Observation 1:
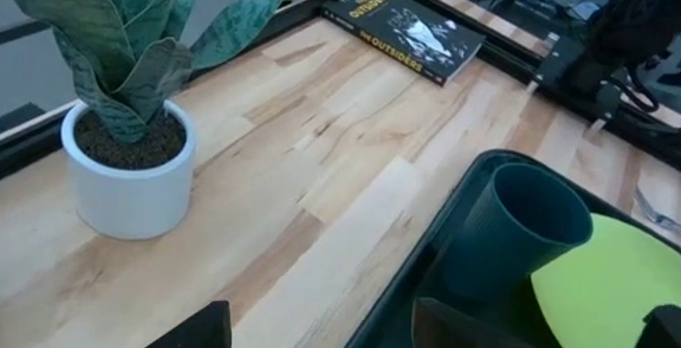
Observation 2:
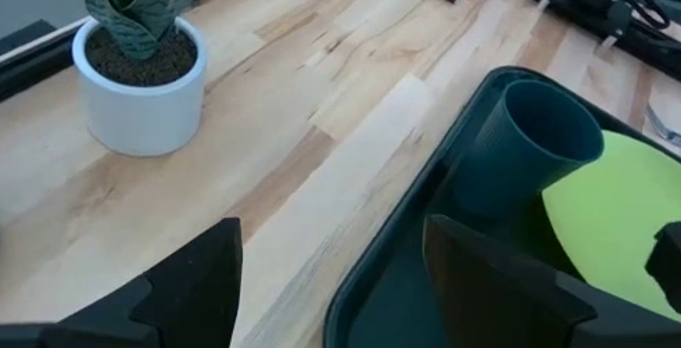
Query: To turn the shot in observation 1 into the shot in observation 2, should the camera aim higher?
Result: no
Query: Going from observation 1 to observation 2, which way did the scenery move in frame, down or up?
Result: up
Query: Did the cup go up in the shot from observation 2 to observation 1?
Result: no
